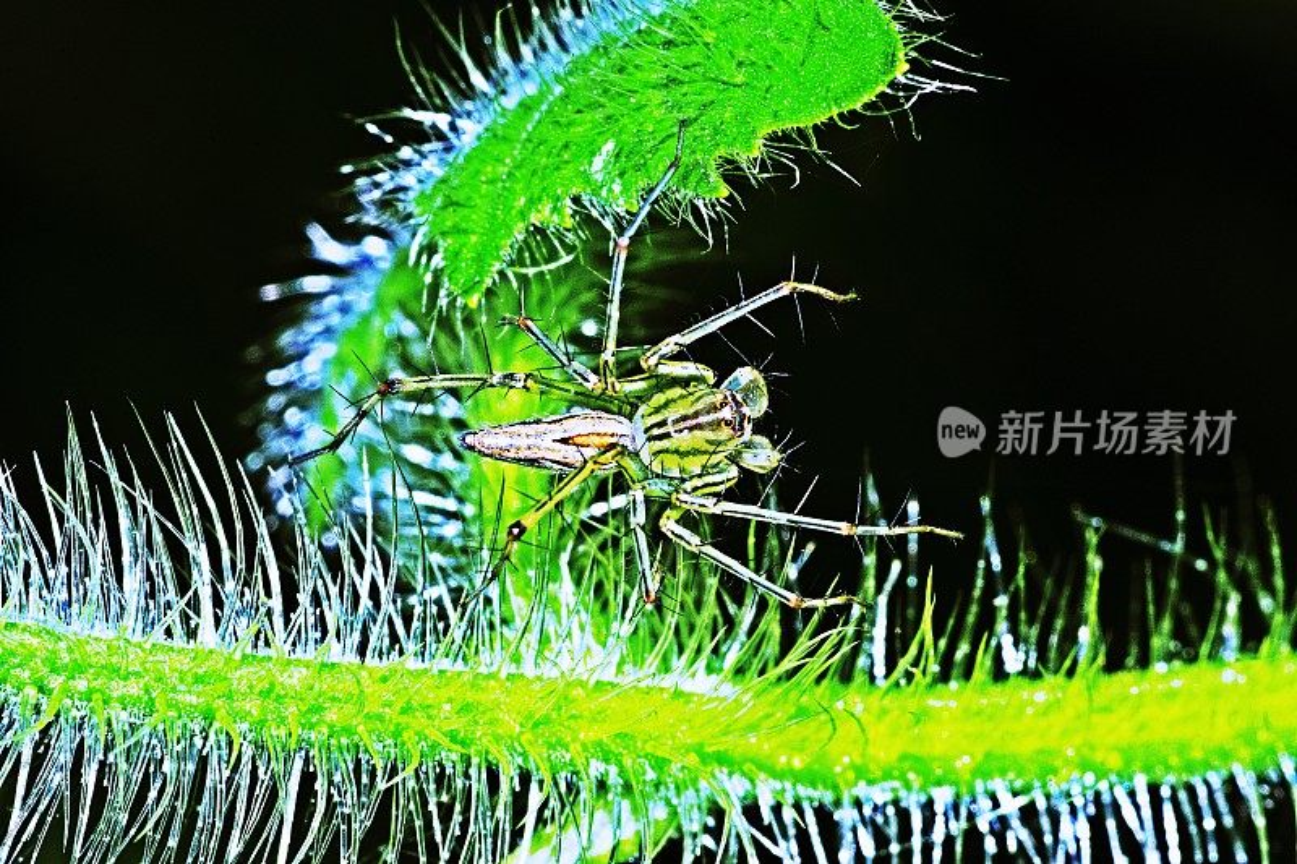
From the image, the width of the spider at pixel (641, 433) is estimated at 0.014 metres.
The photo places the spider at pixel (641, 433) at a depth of 0.069 metres.
